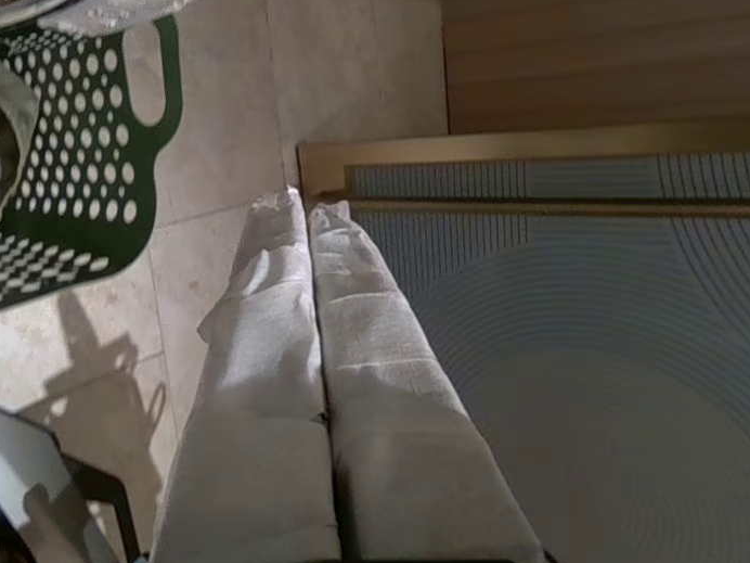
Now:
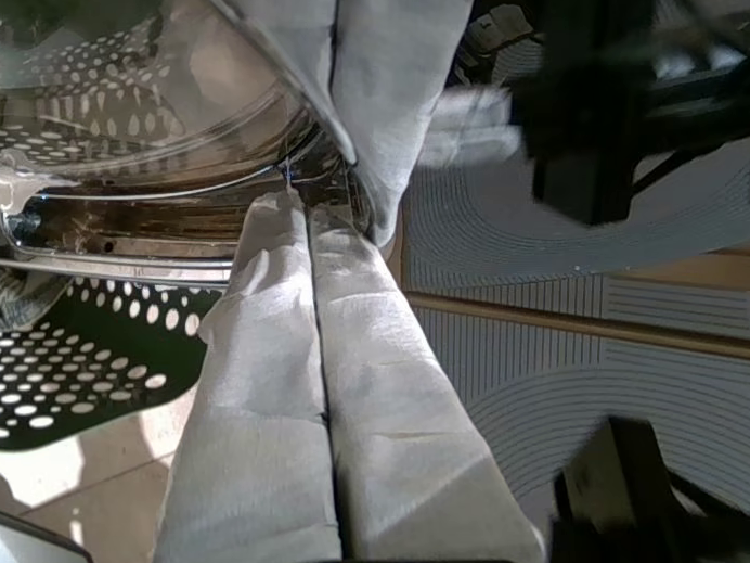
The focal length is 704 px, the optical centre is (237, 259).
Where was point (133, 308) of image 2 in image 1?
[77, 208]
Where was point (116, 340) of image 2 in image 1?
[62, 236]
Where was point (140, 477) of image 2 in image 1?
[108, 387]
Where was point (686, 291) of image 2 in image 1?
[600, 161]
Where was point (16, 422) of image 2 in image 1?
out of view
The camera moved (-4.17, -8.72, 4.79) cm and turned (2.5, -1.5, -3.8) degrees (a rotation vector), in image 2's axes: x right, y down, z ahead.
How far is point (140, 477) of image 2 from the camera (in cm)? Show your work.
Same point in image 1: (108, 387)
Lens distortion: small
With the camera's turn undone = (108, 387) rotated by (-2.5, 1.5, 3.8) degrees = (117, 410)
Parallax in y = 410 - 477 = -67 px
Pixels from centre = 410 - 259 = 151 px
Depth = (focal length * move down - pixels from centre * move ahead) / parallax = (704 * (-8.72) - 151 * 4.79) / (-67) = (-6138.88 - 723.29) / (-67) = -6862.17 / (-67) = 102.4 cm
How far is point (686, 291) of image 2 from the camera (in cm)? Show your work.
Same point in image 1: (600, 161)
Lens distortion: small
With the camera's turn undone = (600, 161) rotated by (-2.5, 1.5, 3.8) degrees = (627, 216)
Parallax in y = 216 - 291 = -75 px
Pixels from centre = 216 - 259 = -43 px
Depth = (focal length * move down - pixels from centre * move ahead) / parallax = (704 * (-8.72) - (-43) * 4.79) / (-75) = (-6138.88 - (-205.97)) / (-75) = -5932.91 / (-75) = 79.1 cm
